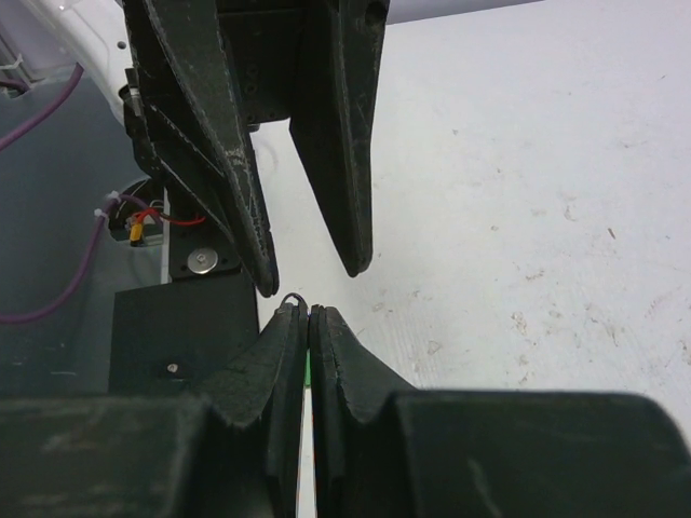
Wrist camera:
### Say the depth of pixel 400,249. I need it in cm. Tell me briefly.
Maybe 46 centimeters.

### How far does pixel 161,485 lie from the point of view of this shot, in cm? Answer in a sentence.
I'd estimate 3 centimeters.

### In the actual world, pixel 161,485 is how far from pixel 474,85, in cm? Tell me briefly.
Around 62 centimeters, point to point.

### If I drew a straight line from pixel 400,249 to pixel 93,162, how long would it be, in cm? Answer in a sentence.
It's about 37 centimeters.

### Distance of pixel 474,85 from the lens, in cm? Tell me briefly.
Close to 59 centimeters.

### I want to know how far pixel 301,325 is from the camera. I need it in cm. Tell me briefly.
Estimated at 14 centimeters.

### how far away is pixel 301,325 from pixel 391,310
I need it in cm. Tell me briefly.
Just about 29 centimeters.

